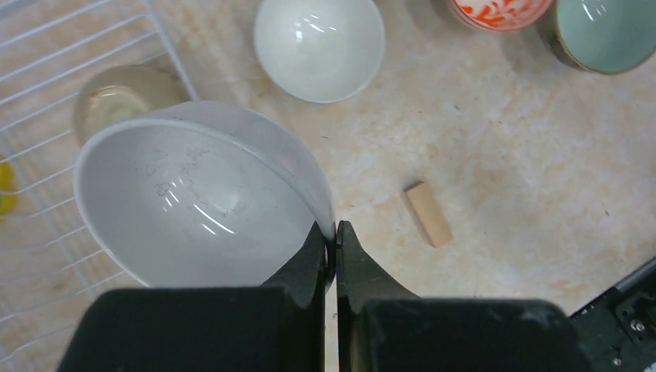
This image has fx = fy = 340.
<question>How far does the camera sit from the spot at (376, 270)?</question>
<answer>Roughly 0.090 meters</answer>
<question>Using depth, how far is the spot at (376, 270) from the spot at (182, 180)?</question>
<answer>Roughly 0.115 meters</answer>
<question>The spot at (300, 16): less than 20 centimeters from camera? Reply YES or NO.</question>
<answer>NO</answer>
